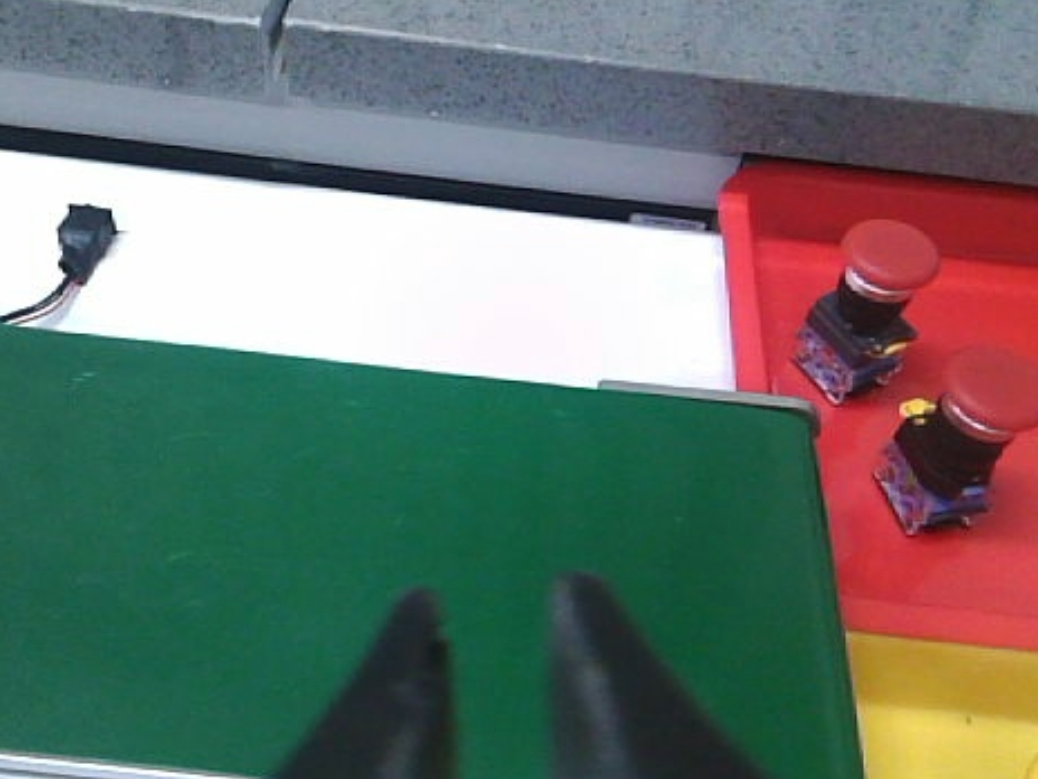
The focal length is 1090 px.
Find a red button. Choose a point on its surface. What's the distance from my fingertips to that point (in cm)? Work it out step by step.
Where the fingertips would meet: at (508, 666), depth ≈ 11.7 cm
Red button: at (884, 251), depth ≈ 43.6 cm
Forward = object depth - fingertip depth = 43.6 - 11.7 = 31.9 cm
Right of the fingertips ≈ 15.1 cm
Down from the fingertips ≈ -7.8 cm
Distance = √(forward² + right² + down²) = √(31.9² + 15.1² + (-7.8)²) = 36.1 cm
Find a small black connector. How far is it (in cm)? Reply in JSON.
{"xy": [88, 229], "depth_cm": 50.8}
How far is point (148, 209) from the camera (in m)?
0.536
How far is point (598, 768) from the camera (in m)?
0.082
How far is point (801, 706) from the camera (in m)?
0.313
